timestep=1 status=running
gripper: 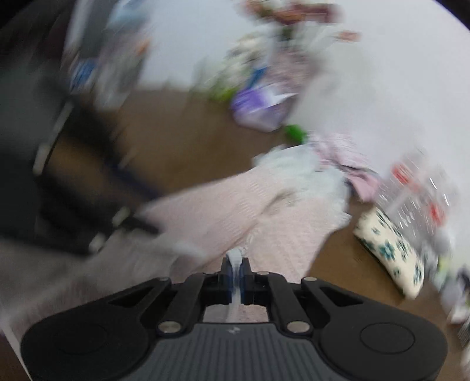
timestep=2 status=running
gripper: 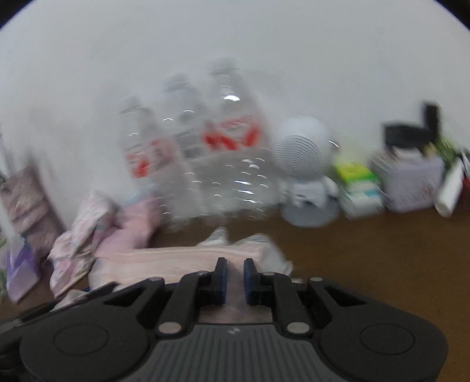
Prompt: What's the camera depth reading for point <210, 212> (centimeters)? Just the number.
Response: 31.8

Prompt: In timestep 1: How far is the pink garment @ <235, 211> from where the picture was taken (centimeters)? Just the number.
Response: 25.8

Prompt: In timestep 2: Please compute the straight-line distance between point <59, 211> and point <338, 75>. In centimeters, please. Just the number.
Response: 64.7

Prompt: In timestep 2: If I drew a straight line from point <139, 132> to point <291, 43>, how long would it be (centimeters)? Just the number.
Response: 24.0

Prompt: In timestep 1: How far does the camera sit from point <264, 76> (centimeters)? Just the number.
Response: 57.5

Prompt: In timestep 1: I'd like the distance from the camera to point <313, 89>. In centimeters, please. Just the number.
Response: 60.6

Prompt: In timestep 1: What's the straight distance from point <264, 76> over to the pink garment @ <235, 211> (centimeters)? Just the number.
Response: 52.9

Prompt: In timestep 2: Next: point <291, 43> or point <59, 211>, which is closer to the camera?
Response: point <291, 43>

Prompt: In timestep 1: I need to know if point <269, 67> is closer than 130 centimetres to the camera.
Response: Yes

